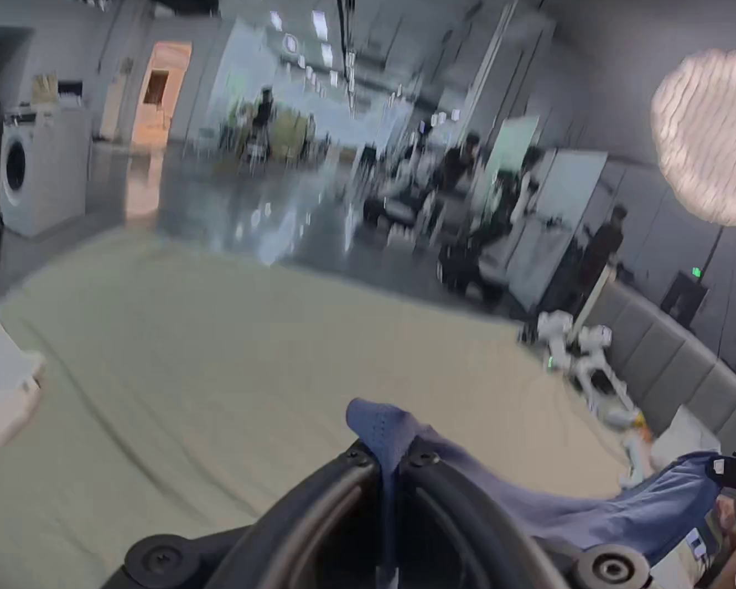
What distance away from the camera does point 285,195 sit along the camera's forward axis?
13.834 feet

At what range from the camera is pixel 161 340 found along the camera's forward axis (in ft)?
1.757

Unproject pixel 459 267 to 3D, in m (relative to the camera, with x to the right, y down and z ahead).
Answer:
(0.806, -0.248, 2.703)

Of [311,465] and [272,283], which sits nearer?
[311,465]

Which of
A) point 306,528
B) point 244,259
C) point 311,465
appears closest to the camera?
point 306,528

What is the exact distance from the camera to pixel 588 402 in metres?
0.798

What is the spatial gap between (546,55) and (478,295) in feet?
20.172

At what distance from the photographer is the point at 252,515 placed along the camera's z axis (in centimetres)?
32.3

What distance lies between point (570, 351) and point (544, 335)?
20.7 cm

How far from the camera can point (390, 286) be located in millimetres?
2469

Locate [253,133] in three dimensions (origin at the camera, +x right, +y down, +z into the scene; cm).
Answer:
(-230.9, -317.8, 545.9)

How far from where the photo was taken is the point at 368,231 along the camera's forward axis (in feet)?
12.393

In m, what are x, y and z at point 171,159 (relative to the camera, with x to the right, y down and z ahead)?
(-3.399, -2.318, 4.418)

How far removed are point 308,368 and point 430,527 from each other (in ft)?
1.896

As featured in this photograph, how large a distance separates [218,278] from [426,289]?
2.091 m

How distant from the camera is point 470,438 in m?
0.576

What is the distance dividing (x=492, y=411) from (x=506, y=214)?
7.849 feet

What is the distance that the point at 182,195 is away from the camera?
2968 millimetres

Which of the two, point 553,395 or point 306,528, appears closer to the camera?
point 306,528

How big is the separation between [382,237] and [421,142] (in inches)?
52.45

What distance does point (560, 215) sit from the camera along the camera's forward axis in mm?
2699

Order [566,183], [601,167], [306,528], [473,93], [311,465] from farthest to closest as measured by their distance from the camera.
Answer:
1. [473,93]
2. [566,183]
3. [601,167]
4. [311,465]
5. [306,528]

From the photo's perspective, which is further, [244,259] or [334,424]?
[244,259]
